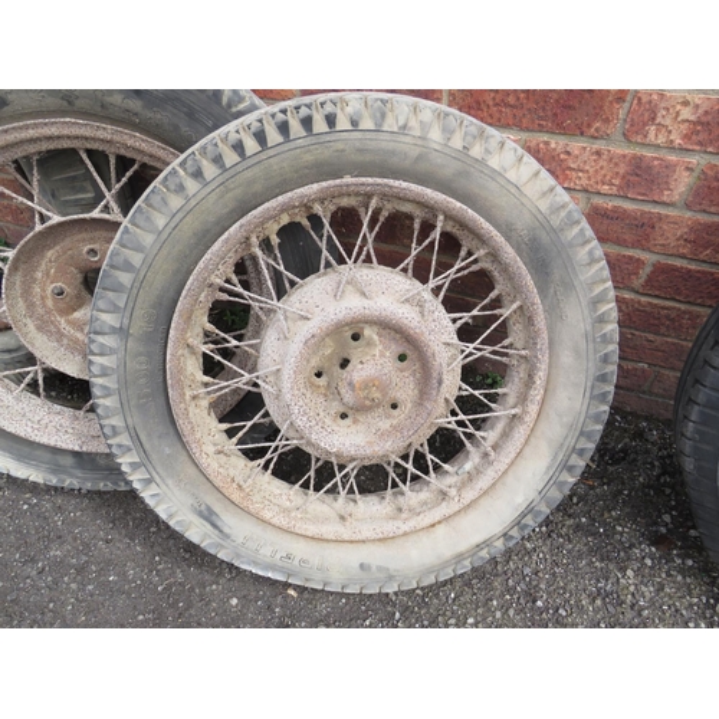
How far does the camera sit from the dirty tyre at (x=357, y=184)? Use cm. Roughly 102.4 cm from the viewpoint.
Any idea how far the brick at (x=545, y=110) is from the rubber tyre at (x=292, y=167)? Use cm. Around 37.8 cm, point to point.
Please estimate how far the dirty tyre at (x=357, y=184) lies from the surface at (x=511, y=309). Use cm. The distance is about 24.9 cm.
